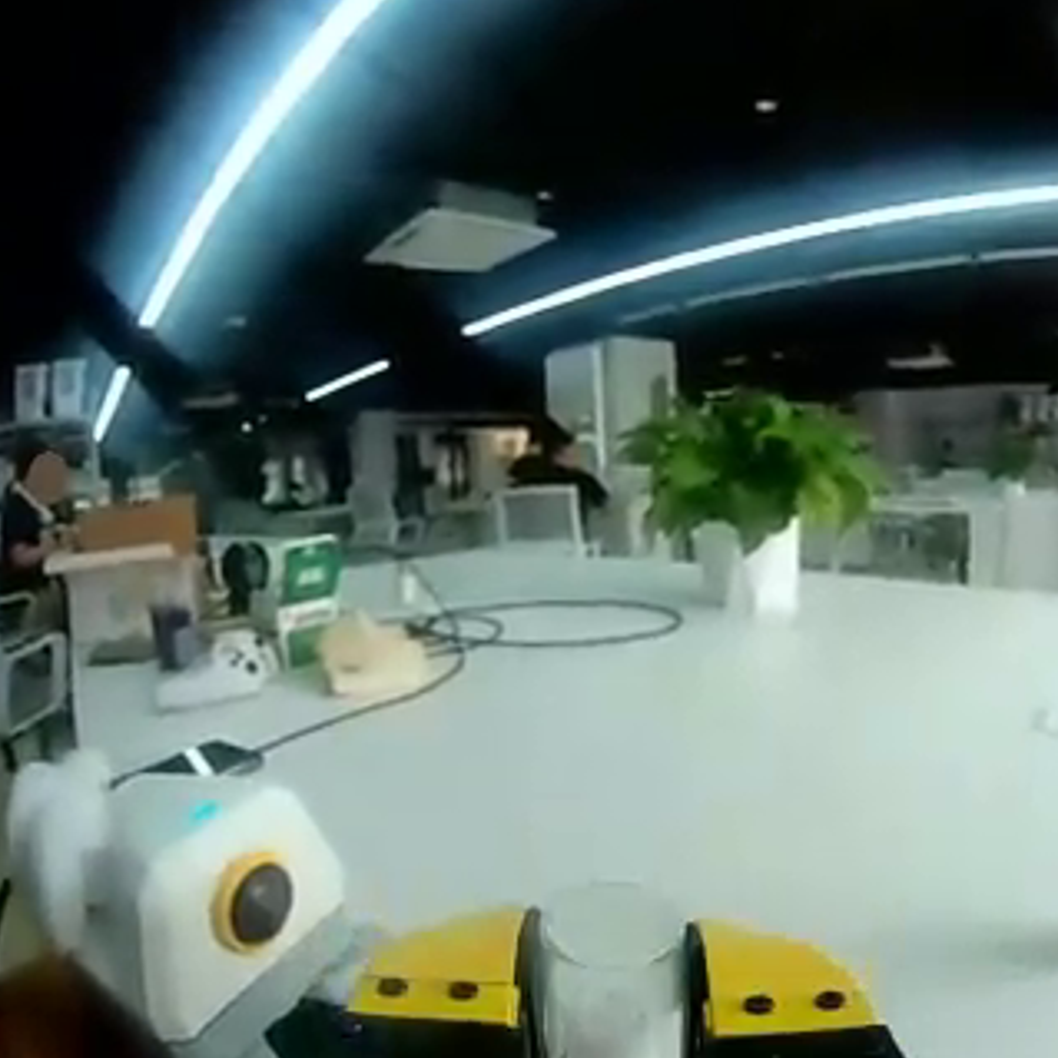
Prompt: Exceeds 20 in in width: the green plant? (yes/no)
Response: no

